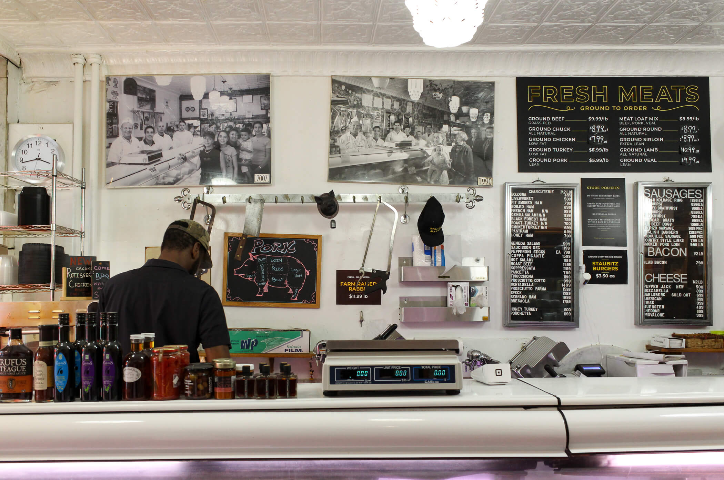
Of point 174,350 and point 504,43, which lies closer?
point 174,350

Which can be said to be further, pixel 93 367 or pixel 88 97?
pixel 88 97

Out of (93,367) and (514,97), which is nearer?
(93,367)

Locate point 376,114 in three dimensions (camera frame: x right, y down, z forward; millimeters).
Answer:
(114, -1003, 4035)

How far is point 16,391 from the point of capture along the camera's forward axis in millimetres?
1543

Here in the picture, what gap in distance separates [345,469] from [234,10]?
120 inches

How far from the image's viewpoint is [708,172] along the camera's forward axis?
402 centimetres

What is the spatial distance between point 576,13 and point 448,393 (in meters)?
3.03

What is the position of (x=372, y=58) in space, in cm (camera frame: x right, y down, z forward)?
(8, -145, 402)

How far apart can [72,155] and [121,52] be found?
90 cm

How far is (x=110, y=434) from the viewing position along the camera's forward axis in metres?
1.40

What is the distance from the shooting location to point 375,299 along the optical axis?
3961mm

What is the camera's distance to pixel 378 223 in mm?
4031

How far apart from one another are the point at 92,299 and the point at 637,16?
4.17m

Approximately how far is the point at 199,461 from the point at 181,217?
282 centimetres

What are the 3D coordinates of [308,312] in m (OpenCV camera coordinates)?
(-0.42, 0.57, 3.95)

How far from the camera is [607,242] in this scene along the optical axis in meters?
3.98

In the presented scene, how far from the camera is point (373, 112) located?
4039 millimetres

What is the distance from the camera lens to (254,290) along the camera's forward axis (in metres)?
3.95

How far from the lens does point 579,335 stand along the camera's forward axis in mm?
3961

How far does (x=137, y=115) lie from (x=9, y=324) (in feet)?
5.87
